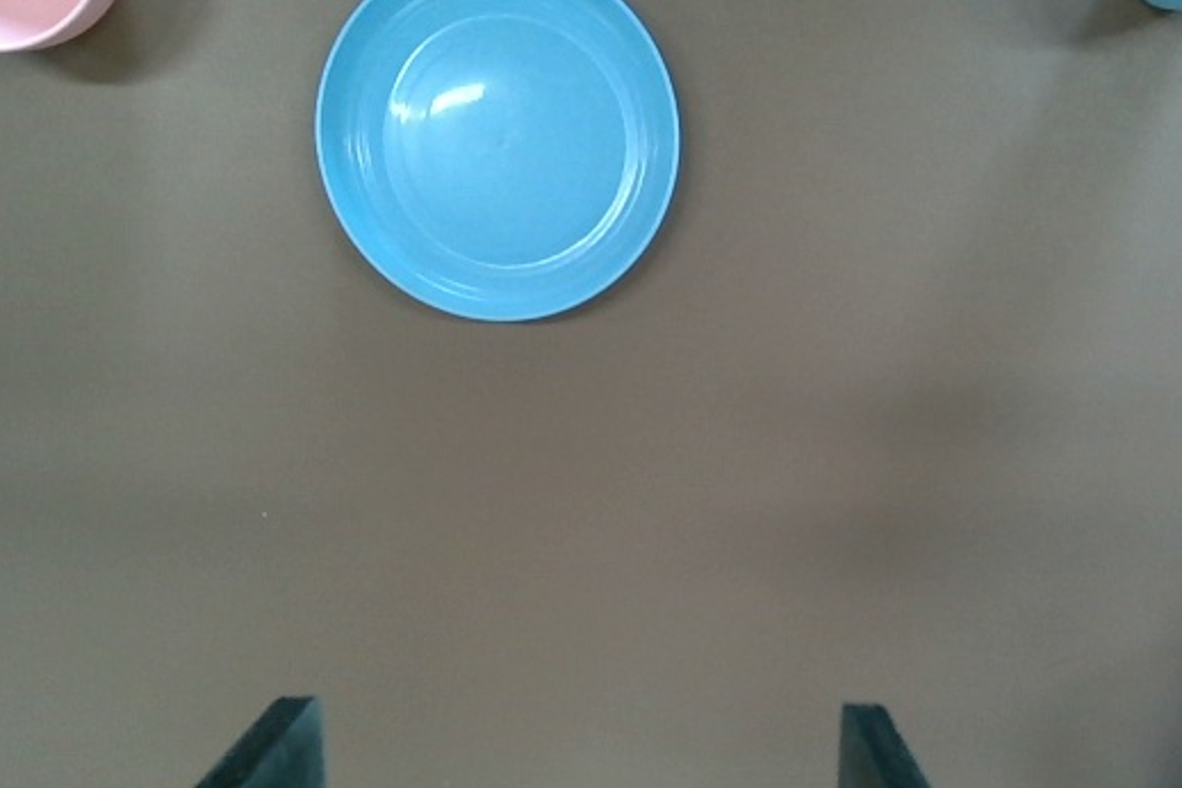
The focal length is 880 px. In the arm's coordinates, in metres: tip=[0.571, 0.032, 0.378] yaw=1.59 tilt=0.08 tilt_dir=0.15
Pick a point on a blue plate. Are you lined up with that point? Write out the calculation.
Blue plate: at (497, 105)
Going straight down, the gripper lands at: (617, 382)
Offset right in the image ≈ -0.065 m
Offset up in the image ≈ 0.161 m
Image right, in the arm's axes = (cos(yaw), sin(yaw)) = (cos(1.59), sin(1.59)) = (-0.019, 1.000)
Image up, in the arm's axes = (-sin(yaw), cos(yaw)) = (-1.000, -0.019)
Move = offset right × image right + offset up × image up = -0.065 × (-0.019, 1.000) + 0.161 × (-1.000, -0.019) = (-0.160, -0.068) m
Target = tip + move = (0.571, 0.032) + (-0.160, -0.068) = (0.411, -0.036) m
Length of the move = √((-0.160)² + (-0.068)²) = 0.174 m
Lined up (within 0.02 m)? 0.174 ≥ 0.02, so no
